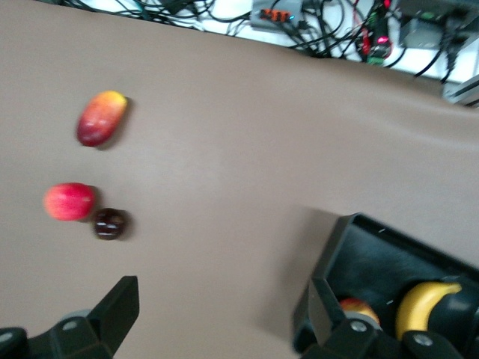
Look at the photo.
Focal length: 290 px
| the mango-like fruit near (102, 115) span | 4.7 in |
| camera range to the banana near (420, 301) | 19.3 in |
